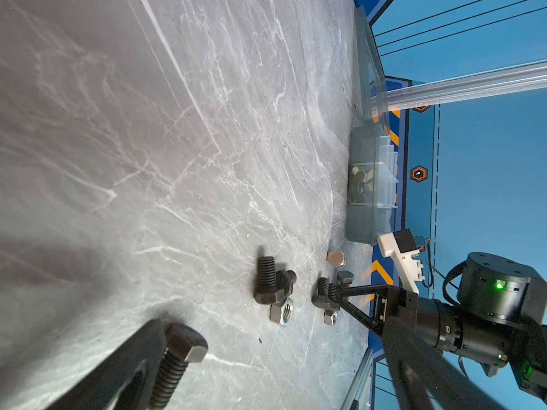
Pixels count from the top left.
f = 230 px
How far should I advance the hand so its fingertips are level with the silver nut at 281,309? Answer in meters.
0.086
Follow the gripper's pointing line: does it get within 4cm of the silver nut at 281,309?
no
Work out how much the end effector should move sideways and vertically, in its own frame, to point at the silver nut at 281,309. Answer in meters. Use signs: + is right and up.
0.008, -0.091
